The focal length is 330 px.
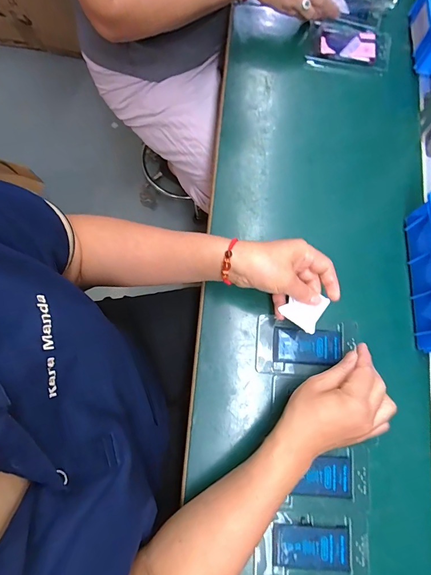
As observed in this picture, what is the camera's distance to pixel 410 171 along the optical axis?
49.4 cm

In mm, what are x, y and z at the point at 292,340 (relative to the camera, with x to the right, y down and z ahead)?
(100, 70, 426)

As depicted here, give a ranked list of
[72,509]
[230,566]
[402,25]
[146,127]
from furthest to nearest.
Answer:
[146,127] → [402,25] → [230,566] → [72,509]

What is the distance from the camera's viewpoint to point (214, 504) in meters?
0.33

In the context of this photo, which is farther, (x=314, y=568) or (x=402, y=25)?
(x=402, y=25)

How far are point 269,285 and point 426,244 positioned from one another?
21.4cm

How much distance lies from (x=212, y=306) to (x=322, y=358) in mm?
155

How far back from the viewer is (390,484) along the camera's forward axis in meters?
0.38

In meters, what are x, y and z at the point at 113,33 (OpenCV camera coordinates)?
(-0.156, -0.388, 0.528)

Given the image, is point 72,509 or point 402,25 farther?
point 402,25

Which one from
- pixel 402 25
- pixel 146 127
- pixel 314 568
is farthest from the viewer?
pixel 146 127

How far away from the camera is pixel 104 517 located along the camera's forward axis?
0.24 metres

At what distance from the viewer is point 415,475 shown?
38.9 centimetres

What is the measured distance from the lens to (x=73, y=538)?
0.21m

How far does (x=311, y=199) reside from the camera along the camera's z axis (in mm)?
488

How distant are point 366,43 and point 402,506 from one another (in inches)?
25.49

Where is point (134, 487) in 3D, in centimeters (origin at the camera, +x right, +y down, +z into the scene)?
(-7.0, 17.4, 28.1)

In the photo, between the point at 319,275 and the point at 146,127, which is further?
the point at 146,127

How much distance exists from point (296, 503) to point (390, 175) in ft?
1.52

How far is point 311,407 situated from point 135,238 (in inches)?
10.39

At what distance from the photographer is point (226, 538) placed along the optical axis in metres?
0.31

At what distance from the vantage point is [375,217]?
47.7 cm

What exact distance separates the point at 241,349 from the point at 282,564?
24.4cm
